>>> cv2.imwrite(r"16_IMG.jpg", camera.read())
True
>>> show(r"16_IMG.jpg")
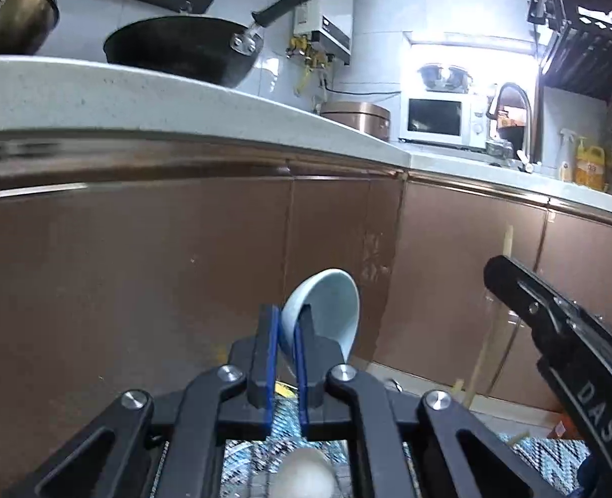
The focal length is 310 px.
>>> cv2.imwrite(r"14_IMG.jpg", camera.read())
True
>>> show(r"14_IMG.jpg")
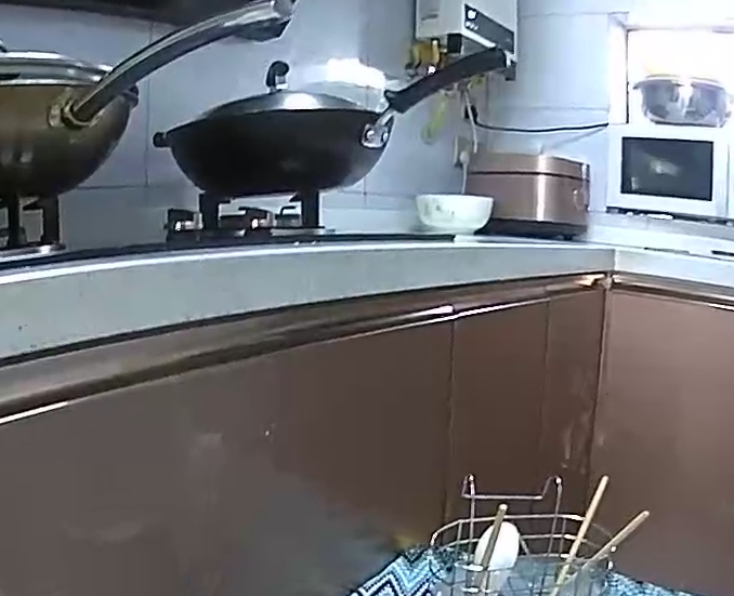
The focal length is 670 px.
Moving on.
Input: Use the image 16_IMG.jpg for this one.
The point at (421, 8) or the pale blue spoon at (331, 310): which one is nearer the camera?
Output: The pale blue spoon at (331, 310)
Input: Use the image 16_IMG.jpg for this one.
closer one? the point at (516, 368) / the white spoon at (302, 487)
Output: The white spoon at (302, 487)
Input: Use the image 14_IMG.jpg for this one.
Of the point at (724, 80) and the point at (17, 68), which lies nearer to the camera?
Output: The point at (17, 68)
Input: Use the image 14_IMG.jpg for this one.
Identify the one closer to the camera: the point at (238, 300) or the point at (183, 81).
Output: The point at (238, 300)
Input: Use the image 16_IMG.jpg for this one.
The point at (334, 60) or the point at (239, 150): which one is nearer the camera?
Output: The point at (239, 150)
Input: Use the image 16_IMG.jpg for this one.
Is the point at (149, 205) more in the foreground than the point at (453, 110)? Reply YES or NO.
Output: YES
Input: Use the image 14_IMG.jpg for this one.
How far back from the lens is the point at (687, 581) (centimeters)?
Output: Roughly 114.9 cm
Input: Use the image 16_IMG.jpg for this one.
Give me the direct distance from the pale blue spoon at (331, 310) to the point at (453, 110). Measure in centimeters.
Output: Roughly 138.3 cm
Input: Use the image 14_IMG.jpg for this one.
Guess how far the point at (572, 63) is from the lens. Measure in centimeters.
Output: Roughly 178.5 cm
